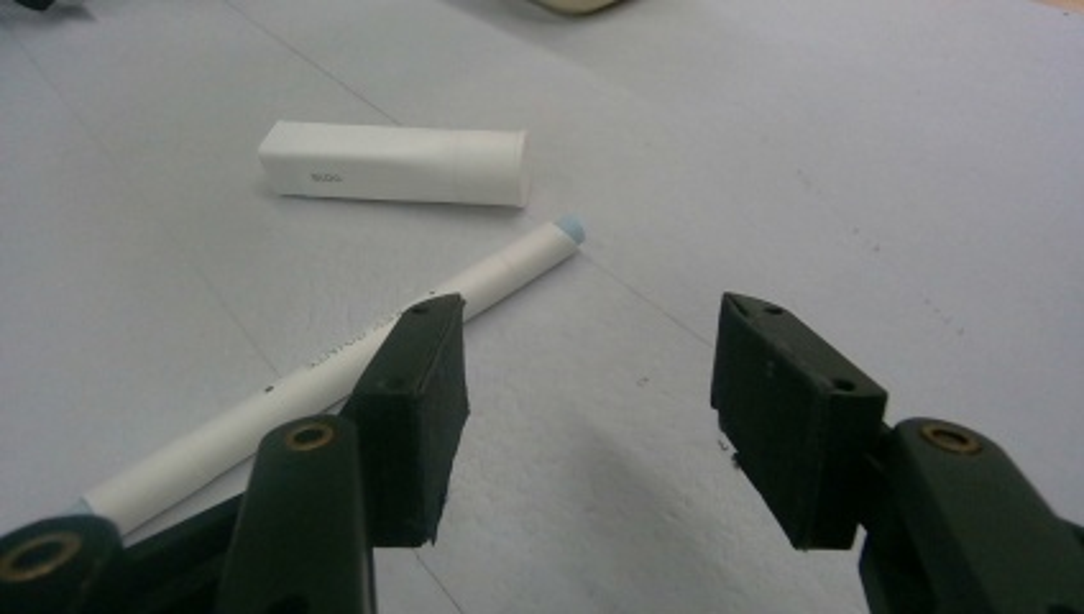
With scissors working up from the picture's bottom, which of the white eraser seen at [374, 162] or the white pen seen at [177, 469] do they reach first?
the white pen
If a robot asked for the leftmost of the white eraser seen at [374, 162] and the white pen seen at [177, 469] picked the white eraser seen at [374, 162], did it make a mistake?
yes
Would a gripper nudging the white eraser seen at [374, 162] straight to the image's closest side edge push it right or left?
left
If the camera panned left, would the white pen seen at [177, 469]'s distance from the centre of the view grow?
no
